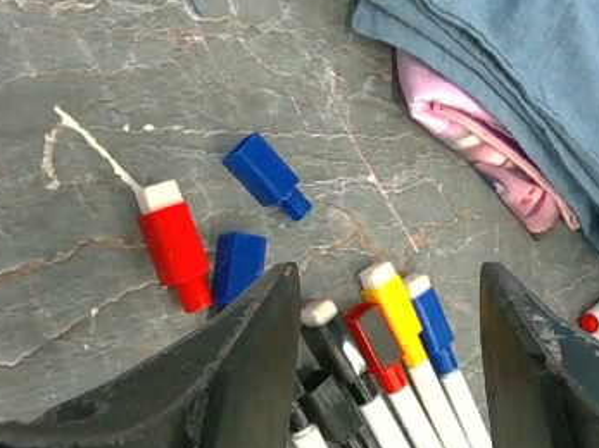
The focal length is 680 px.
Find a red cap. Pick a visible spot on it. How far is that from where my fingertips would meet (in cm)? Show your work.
Where the fingertips would meet: at (388, 279), depth ≈ 14.9 cm
Red cap: at (372, 331), depth ≈ 24.2 cm
Ahead = object depth − fingertip depth = 24.2 − 14.9 = 9.3 cm
Right of the fingertips ≈ -0.7 cm
Down from the fingertips ≈ 3.1 cm
Distance = √(ahead² + right² + down²) = √(9.3² + (-0.7)² + 3.1²) = 9.8 cm
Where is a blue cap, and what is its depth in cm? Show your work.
Pixel: (252, 162)
Edges: (237, 145), (304, 216)
Size in pixels = √((304 − 237)² + (216 − 145)²) = 98 px
Real size ≈ 3.4 cm
Depth = focal length × real size ÷ size in pixels = 680 × 3.4 ÷ 98 = 23.6 cm
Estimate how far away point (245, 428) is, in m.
0.091
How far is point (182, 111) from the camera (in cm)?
22.4
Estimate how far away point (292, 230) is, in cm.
24.3
